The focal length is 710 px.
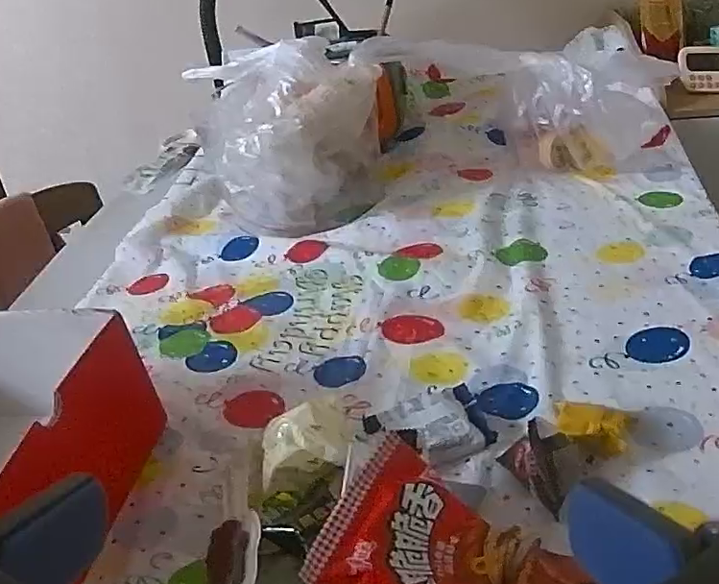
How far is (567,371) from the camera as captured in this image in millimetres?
513

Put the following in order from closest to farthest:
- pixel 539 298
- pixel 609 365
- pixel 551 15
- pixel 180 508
pixel 180 508
pixel 609 365
pixel 539 298
pixel 551 15

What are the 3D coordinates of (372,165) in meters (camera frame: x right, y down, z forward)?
(0.015, -0.141, 0.792)

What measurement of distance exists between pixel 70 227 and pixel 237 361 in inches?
26.89

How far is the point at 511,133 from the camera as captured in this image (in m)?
0.818

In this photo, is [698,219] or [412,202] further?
[412,202]

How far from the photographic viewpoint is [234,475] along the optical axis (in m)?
0.482

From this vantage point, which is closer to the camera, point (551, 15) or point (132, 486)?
point (132, 486)

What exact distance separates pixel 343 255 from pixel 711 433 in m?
0.406

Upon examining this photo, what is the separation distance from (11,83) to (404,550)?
132.7 cm

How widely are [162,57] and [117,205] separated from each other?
0.377 m

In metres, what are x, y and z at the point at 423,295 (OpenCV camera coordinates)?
(0.057, 0.003, 0.635)

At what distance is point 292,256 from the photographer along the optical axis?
0.744 metres

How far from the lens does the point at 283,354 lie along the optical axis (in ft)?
1.966

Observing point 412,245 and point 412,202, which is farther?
point 412,202

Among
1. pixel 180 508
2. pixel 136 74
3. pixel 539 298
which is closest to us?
pixel 180 508

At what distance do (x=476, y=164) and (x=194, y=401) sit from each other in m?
0.467

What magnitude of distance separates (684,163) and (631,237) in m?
0.183

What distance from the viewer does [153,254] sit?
800 millimetres

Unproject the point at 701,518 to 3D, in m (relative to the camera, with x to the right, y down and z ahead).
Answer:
(0.204, 0.132, 0.375)

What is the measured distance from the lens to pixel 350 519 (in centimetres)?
35.6

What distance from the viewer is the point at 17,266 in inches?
40.08

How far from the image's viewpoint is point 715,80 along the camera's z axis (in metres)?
0.864
